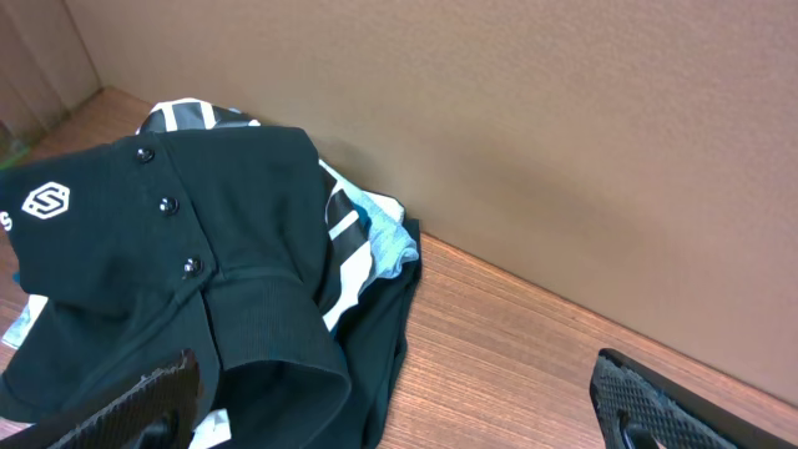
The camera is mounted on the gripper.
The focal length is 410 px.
Relative to my fingertips, how far to the side is the fabric near (112, 248)?
(1) 7 in right
(2) 7 in left
Answer: (2)
How far must the end effector move forward until its tips are level with the fabric near (112, 248)?
(1) 5 in
(2) 11 in
(3) 3 in
Answer: (1)
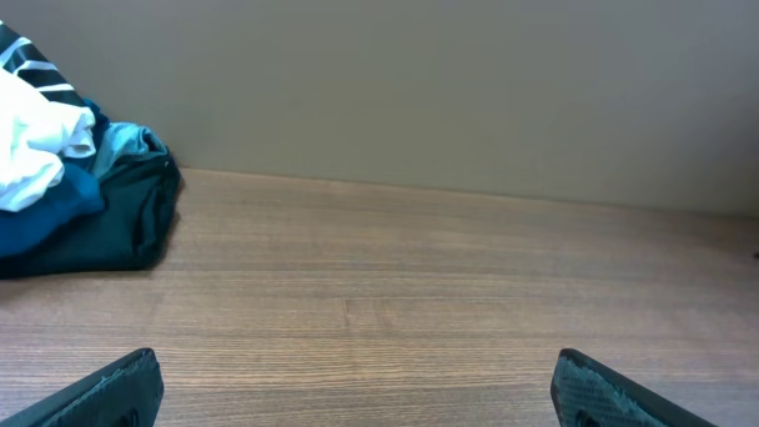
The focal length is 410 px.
Relative to my fingertips, how far to the side is the fabric near (0, 232)?
(1) 11 in left
(2) 11 in right
Answer: (1)
How far must the end effector move forward until its tips are level with the fabric near (0, 232)?
(1) 8 in
(2) 4 in
(3) 2 in
(4) 1 in
Answer: (1)
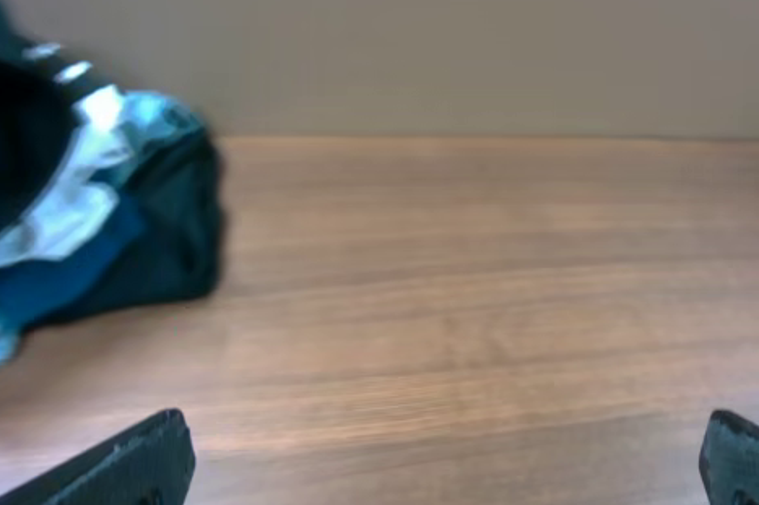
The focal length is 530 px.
Relative to my fingertips, how far to the side is the fabric near (0, 109)?
(1) 11 in right
(2) 11 in left
Answer: (2)
How far must the end effector move forward until its tips are level with the fabric near (0, 109)?
(1) 4 in
(2) 16 in
(3) 10 in
(4) 6 in
Answer: (3)
